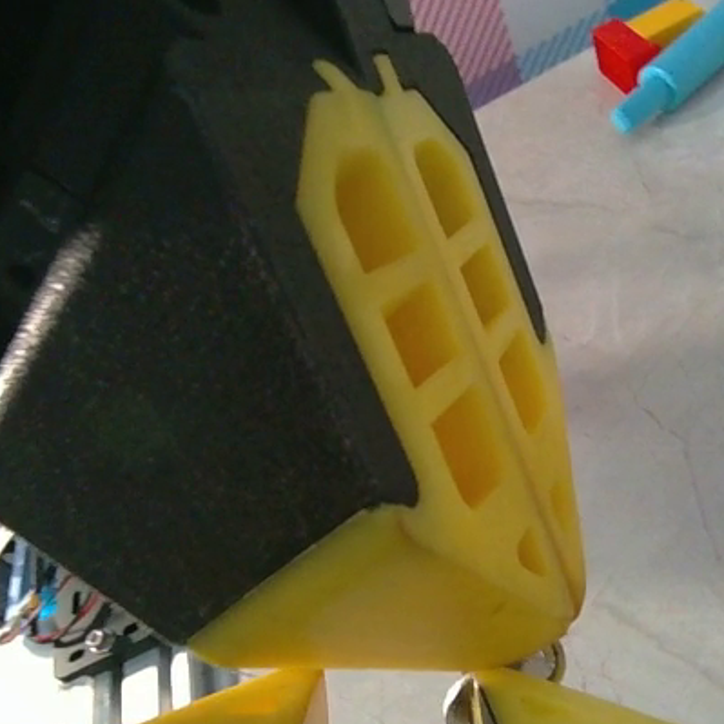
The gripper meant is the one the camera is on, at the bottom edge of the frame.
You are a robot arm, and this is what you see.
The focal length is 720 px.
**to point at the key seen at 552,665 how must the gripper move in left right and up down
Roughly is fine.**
right: 2 cm; up: 1 cm

